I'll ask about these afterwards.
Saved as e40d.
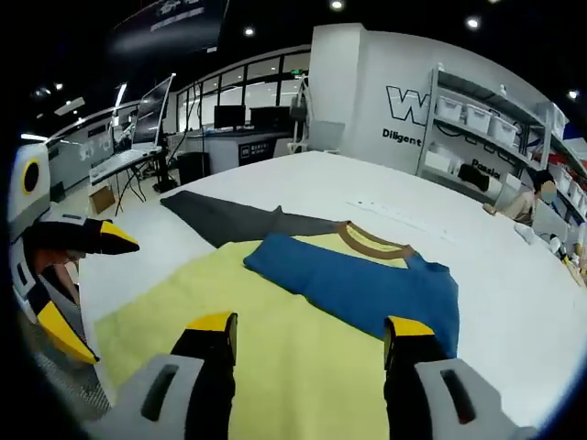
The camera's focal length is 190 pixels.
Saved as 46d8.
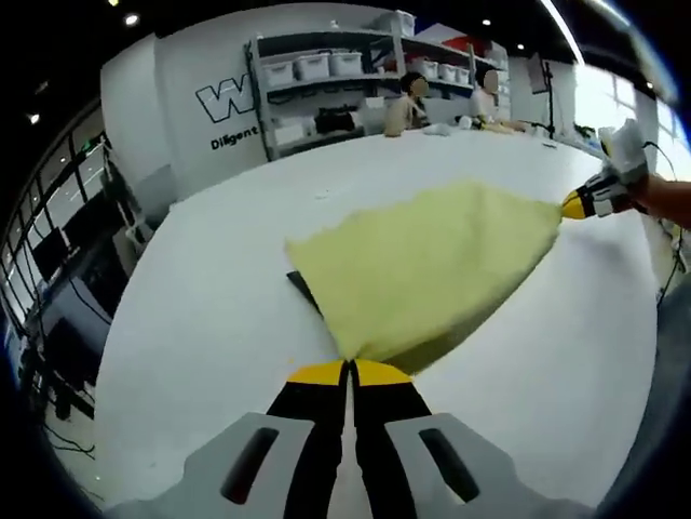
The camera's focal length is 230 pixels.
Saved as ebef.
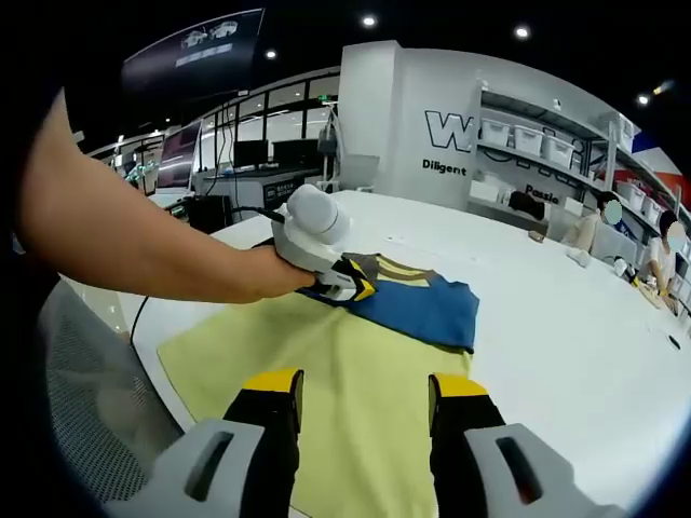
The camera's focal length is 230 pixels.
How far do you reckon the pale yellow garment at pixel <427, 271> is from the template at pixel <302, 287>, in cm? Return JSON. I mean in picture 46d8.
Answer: {"value_cm": 12.4}
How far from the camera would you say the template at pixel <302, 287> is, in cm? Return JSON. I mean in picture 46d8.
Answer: {"value_cm": 22.6}
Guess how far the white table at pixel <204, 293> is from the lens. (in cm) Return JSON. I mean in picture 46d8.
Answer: {"value_cm": 24.6}
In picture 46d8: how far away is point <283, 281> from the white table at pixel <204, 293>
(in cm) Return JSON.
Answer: {"value_cm": 11.4}
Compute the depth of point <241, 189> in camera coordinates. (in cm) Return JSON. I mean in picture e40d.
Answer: {"value_cm": 48.7}
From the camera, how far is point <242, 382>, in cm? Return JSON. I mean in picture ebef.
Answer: {"value_cm": 20.5}
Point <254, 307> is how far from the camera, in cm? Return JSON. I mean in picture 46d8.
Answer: {"value_cm": 21.6}
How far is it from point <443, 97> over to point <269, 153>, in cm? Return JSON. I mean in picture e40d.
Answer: {"value_cm": 213.5}
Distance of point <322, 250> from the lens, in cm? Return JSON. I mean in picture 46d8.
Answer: {"value_cm": 26.8}
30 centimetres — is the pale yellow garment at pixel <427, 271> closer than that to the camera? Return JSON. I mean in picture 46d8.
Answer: {"value": true}
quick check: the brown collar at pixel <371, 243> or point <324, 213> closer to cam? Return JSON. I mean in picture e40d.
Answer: {"value": "brown collar at pixel <371, 243>"}
